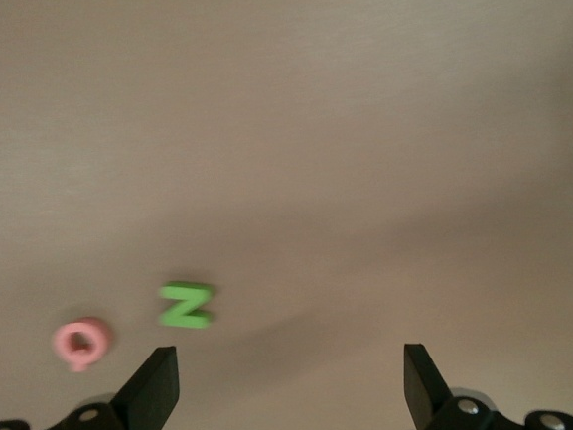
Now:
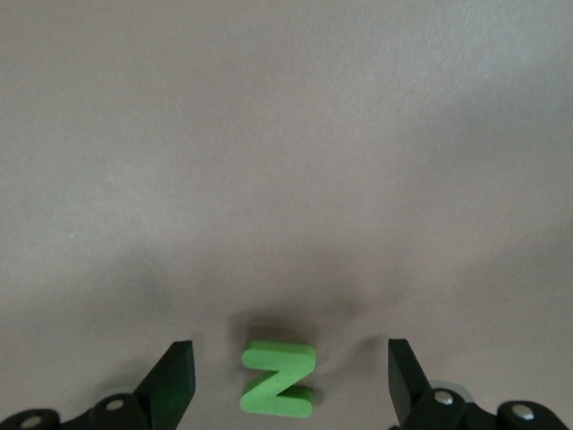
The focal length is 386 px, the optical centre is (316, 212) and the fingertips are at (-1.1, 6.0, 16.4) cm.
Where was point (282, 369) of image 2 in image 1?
[189, 299]
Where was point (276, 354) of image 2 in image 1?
[186, 289]
